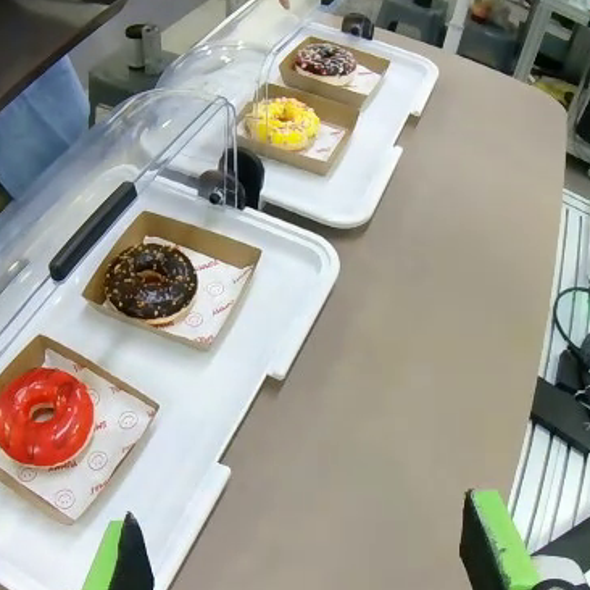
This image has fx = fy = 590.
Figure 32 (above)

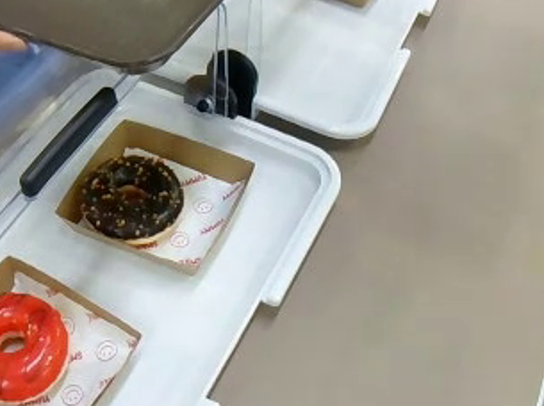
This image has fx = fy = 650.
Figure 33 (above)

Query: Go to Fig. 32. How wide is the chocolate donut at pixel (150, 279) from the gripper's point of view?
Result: Roughly 92 millimeters.
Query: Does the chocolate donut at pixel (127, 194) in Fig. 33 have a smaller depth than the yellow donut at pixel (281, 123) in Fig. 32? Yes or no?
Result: Yes.
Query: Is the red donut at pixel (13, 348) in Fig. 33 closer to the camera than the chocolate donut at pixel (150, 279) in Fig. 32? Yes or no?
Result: Yes.
